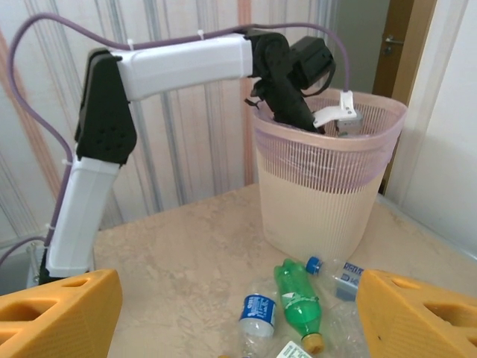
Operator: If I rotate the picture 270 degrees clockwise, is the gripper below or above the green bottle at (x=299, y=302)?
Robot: Below
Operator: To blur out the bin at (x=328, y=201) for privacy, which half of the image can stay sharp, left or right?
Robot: Left
